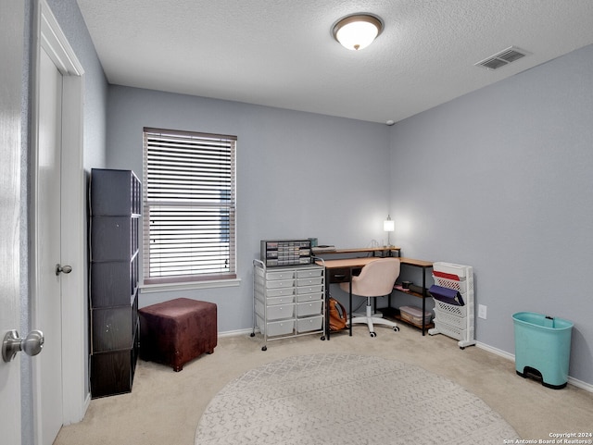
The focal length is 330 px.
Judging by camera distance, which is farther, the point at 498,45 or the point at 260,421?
the point at 498,45

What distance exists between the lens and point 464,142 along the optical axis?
11.6 feet

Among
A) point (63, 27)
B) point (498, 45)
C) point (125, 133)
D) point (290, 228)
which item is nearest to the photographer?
point (63, 27)

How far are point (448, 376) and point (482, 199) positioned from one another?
1.73 meters

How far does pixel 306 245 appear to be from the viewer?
369 cm

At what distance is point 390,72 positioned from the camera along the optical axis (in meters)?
2.99

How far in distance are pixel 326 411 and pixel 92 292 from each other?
5.88ft

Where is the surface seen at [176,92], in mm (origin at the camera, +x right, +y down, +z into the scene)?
(-1242, -1352, 3441)

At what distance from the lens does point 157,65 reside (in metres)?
2.84

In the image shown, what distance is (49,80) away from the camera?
1.84m

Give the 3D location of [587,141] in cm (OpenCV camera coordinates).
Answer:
(222, -62, 254)

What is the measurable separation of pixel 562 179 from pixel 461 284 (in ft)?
4.20

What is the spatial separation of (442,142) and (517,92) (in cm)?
90

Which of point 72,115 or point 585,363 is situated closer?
point 72,115

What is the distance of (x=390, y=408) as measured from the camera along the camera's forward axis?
7.38 feet

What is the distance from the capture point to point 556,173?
273 cm

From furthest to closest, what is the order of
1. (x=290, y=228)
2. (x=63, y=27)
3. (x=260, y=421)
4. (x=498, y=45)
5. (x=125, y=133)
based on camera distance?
(x=290, y=228), (x=125, y=133), (x=498, y=45), (x=260, y=421), (x=63, y=27)

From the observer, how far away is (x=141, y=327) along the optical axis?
117 inches

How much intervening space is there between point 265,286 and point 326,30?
231 cm

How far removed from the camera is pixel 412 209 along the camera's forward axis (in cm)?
423

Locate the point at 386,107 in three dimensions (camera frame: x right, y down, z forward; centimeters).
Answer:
(107, -136, 392)

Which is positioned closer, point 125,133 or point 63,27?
point 63,27

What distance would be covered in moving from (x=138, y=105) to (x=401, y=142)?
10.4 feet
